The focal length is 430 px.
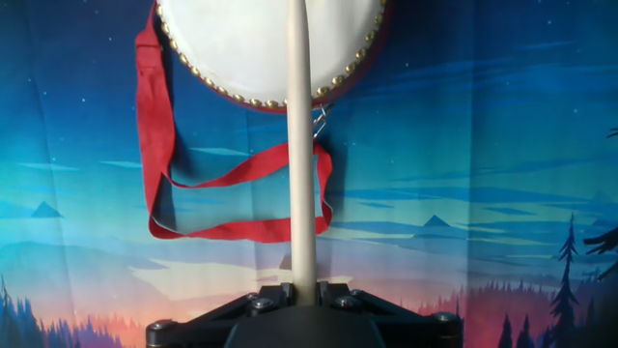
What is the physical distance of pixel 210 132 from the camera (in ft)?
1.43

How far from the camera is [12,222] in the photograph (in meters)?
0.47

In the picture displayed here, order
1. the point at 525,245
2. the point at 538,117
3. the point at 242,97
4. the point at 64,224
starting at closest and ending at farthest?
the point at 242,97 → the point at 538,117 → the point at 525,245 → the point at 64,224

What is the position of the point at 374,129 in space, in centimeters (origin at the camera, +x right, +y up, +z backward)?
(6.0, 4.0, -42.2)

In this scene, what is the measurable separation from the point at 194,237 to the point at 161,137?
0.359 ft

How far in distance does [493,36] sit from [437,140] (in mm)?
105

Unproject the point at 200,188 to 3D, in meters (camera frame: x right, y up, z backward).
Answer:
(-0.115, -0.019, -0.449)

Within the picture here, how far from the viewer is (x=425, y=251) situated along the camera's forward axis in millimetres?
447

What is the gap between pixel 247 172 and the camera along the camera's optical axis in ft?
1.44

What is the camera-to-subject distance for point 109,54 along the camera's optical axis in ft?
1.39

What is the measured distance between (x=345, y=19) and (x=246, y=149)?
0.605ft

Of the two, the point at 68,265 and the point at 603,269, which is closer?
the point at 603,269

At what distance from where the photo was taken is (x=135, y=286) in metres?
0.48

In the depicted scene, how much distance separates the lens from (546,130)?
0.41 meters

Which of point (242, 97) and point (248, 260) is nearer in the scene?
point (242, 97)

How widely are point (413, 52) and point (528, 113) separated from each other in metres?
0.12

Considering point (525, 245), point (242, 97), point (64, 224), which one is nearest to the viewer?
point (242, 97)

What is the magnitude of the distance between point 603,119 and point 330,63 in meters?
0.28

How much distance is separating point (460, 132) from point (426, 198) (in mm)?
72

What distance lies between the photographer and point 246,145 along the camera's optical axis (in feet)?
1.43

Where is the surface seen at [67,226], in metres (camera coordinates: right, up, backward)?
(-0.263, -0.061, -0.471)

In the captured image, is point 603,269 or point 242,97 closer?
point 242,97

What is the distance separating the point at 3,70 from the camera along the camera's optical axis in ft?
1.43
